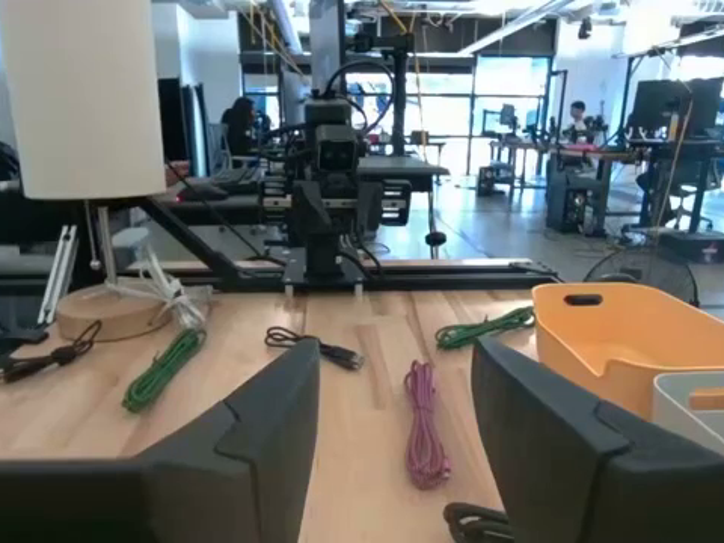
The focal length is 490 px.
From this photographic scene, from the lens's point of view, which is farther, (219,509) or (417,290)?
(417,290)

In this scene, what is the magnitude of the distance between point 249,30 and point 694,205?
4385 mm

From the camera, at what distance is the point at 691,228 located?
4465mm

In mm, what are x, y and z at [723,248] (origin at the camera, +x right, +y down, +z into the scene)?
(3029, -197, 4099)

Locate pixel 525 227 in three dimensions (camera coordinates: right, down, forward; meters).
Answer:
(1.667, -0.454, 4.996)

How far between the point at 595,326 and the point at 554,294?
65 millimetres

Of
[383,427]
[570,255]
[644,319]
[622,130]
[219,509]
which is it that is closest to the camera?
[219,509]

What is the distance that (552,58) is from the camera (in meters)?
5.035

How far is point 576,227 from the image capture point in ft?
16.368

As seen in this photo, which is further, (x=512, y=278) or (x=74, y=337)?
(x=512, y=278)

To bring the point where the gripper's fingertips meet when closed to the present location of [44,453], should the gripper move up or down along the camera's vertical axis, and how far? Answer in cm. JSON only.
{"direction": "down", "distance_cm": 12.6}

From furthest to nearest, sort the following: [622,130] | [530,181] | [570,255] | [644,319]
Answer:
[530,181]
[622,130]
[570,255]
[644,319]

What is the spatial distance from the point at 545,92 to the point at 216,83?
327.0 cm

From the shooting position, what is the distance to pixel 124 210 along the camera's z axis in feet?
2.197

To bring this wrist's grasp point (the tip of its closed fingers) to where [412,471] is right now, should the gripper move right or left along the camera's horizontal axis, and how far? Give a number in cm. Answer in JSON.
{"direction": "right", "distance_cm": 2.8}

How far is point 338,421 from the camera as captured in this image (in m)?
0.433

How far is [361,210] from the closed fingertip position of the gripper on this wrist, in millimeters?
469

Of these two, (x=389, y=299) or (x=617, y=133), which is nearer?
(x=389, y=299)

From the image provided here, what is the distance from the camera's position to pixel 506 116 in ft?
16.497

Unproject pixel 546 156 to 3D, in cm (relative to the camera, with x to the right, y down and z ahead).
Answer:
(198.6, -124.1, 526.7)

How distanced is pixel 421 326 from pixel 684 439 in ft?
1.890

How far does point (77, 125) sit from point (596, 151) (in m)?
4.998

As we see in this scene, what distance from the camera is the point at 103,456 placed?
0.380 meters

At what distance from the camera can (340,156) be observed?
0.583 m

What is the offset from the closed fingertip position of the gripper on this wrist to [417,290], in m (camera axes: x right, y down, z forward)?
(0.078, 0.011, 0.669)

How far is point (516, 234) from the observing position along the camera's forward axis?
464.0 cm

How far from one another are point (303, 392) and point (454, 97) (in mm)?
5308
